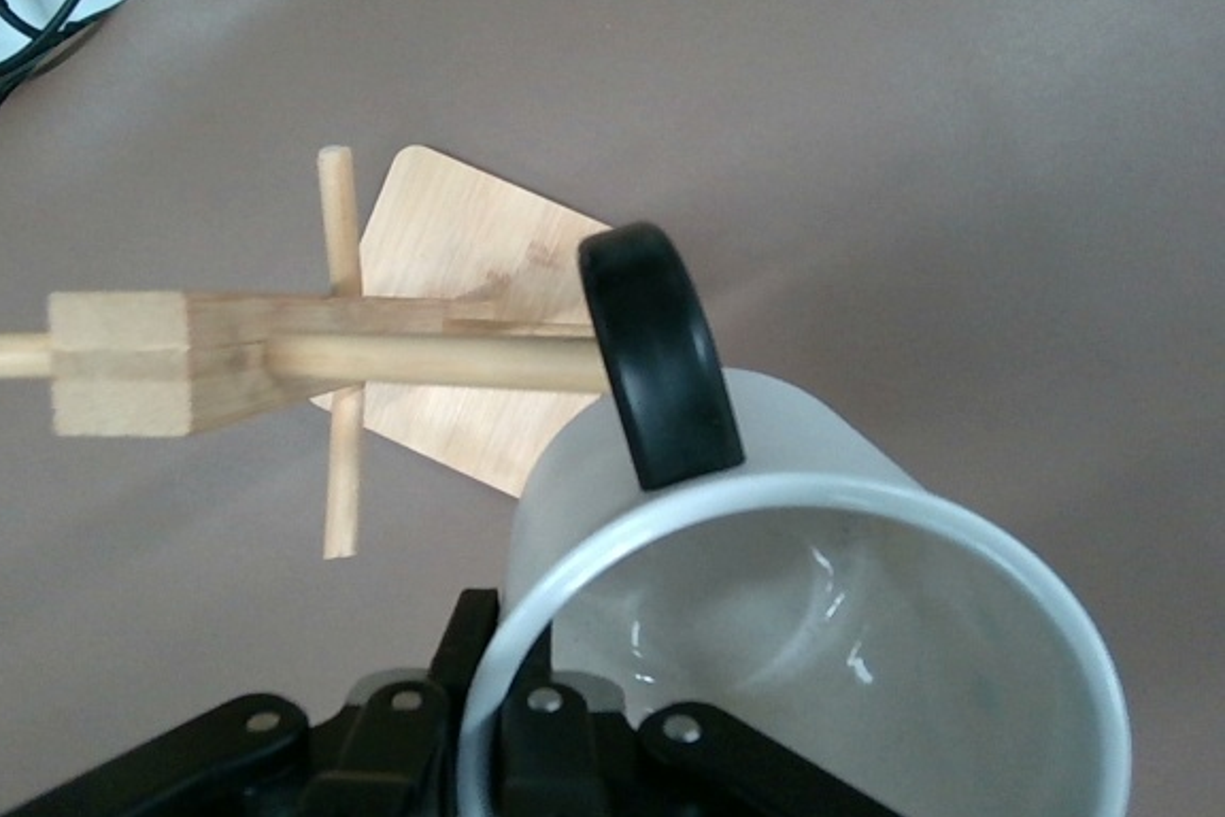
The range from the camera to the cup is 20 cm.
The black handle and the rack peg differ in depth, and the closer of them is the black handle.
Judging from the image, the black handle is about 4 cm long.
